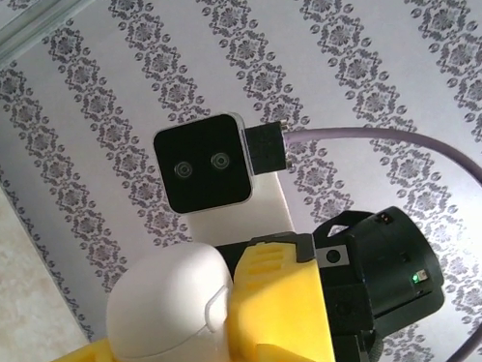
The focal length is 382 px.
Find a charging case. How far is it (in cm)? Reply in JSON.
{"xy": [168, 323], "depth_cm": 8.0}
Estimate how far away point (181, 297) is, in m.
0.083
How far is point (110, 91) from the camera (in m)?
0.679
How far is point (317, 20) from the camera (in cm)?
60.0
